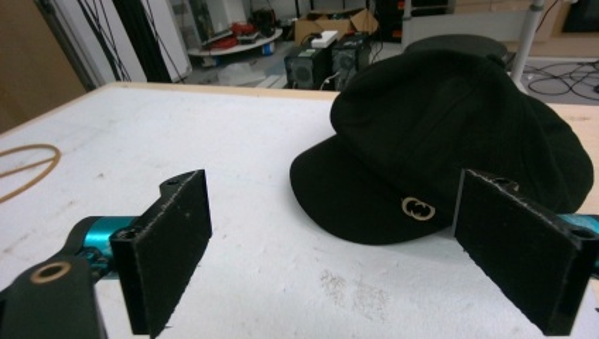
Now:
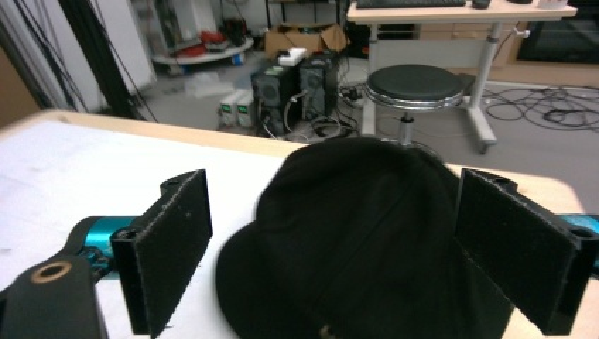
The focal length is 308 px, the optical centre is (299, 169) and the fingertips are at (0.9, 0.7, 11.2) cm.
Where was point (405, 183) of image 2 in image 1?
[474, 80]
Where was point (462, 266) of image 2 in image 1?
[539, 142]
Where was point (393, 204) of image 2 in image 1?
[465, 95]
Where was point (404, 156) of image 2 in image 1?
[472, 58]
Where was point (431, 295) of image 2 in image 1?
[508, 166]
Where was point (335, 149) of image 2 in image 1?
[402, 58]
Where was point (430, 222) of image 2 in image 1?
[503, 107]
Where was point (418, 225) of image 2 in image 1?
[492, 110]
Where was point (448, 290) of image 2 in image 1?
[525, 162]
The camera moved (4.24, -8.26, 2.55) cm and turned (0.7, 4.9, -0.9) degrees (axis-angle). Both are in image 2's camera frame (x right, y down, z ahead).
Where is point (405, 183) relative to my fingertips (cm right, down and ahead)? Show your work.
Same point in image 1: (474, 80)
Lens distortion: small
Without the rotation = (474, 80) rotated by (-0.7, -4.9, 0.9) degrees = (441, 90)
Shift in y = 90 − 183 = -93 px
Pixels from centre = 90 − 169 = -79 px
Depth = (focal length × move down − pixels from centre × move ahead) / shift = (308 × (-8.26) − (-79) × 2.55) / (-93) = (-2544.08 − (-201.45)) / (-93) = -2342.63 / (-93) = 25.2 cm
Right of the camera = (x − centre x) × depth / focal length = (405 − 299) × 25.2 / 308 = 8.7 cm
Down from the camera = (y − centre y) × depth / focal length = (183 − 169) × 25.2 / 308 = 1.1 cm
From the fingertips = (right, down, depth) − fingertips = (8.7, 1.1, 25.2) − (0.9, 0.7, 11.2) = (7.8, 0.4, 14.0) cm
Is that point where the fingertips would close? no
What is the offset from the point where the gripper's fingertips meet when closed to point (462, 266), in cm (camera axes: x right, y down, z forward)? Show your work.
Same point in image 1: (539, 142)
Lens distortion: small
Without the rotation = (539, 142) rotated by (-0.7, -4.9, 0.9) degrees = (499, 151)
Shift in y = 151 − 266 = -115 px
Pixels from centre = 151 − 169 = -18 px
Depth = (focal length × move down − pixels from centre × move ahead) / shift = (308 × (-8.26) − (-18) × 2.55) / (-115) = (-2544.08 − (-45.9)) / (-115) = -2498.18 / (-115) = 21.7 cm
Right of the camera = (x − centre x) × depth / focal length = (462 − 299) × 21.7 / 308 = 11.5 cm
Down from the camera = (y − centre y) × depth / focal length = (266 − 169) × 21.7 / 308 = 6.8 cm
From the fingertips = (right, down, depth) − fingertips = (11.5, 6.8, 21.7) − (0.9, 0.7, 11.2) = (10.6, 6.1, 10.5) cm
Is that point where the fingertips would close? no
